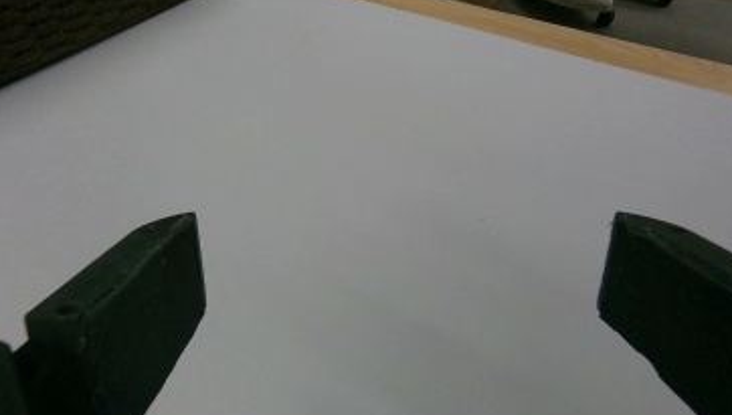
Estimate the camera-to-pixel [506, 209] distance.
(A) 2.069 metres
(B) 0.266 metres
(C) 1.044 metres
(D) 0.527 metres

B

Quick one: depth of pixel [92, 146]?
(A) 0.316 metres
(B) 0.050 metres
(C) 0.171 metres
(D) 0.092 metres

A

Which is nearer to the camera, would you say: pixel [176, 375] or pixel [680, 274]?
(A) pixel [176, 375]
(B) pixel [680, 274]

B

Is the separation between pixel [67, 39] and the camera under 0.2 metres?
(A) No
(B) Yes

A

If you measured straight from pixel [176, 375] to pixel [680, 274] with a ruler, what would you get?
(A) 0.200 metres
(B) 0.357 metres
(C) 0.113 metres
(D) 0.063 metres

A

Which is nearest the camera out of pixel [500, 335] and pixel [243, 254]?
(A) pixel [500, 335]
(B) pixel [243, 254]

A

